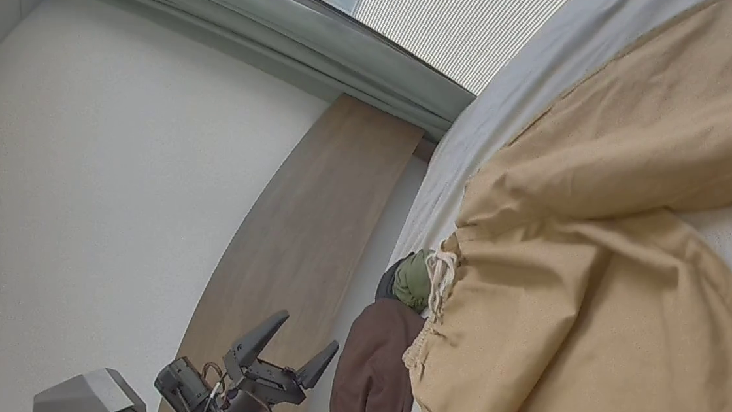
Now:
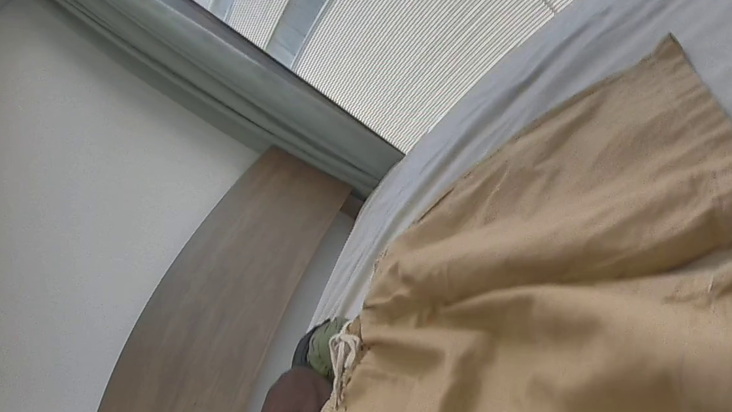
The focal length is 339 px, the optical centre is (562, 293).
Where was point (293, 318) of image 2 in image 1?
[371, 259]
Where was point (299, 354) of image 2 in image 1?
[383, 288]
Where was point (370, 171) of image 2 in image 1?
[442, 113]
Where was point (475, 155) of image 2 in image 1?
[567, 81]
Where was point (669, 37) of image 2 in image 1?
out of view
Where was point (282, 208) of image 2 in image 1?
[356, 154]
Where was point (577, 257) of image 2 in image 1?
out of view
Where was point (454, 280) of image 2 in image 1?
[582, 183]
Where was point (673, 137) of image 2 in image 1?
out of view
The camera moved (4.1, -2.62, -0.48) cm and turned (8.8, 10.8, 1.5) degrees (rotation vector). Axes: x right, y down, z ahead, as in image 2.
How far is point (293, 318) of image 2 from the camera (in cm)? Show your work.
Same point in image 1: (371, 259)
Lens distortion: too large to triangulate
Depth: about 91.3 cm
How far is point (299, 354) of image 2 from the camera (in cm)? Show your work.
Same point in image 1: (383, 288)
Lens distortion: too large to triangulate
Depth: about 51.3 cm
